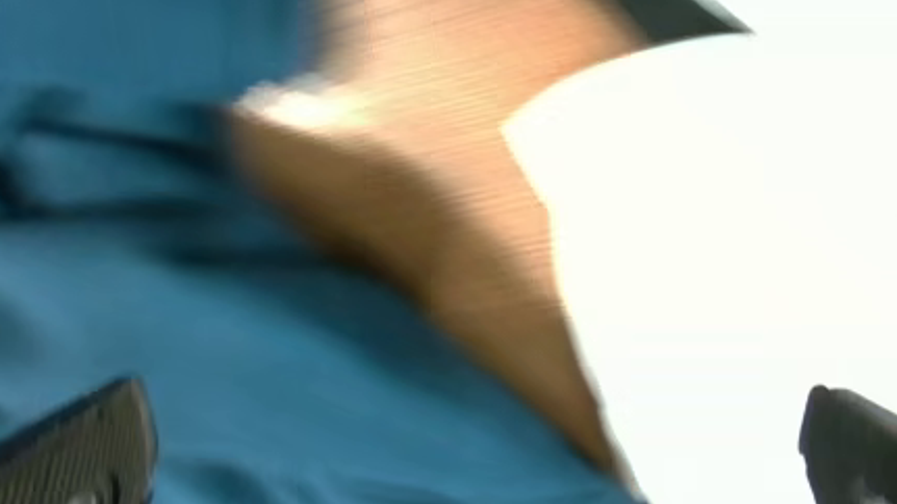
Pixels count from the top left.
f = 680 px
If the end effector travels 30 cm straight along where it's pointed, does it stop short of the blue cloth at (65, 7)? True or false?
false

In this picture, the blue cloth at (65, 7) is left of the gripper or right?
left

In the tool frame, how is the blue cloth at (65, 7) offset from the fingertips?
left 15.5 cm, up 2.3 cm, forward 17.0 cm

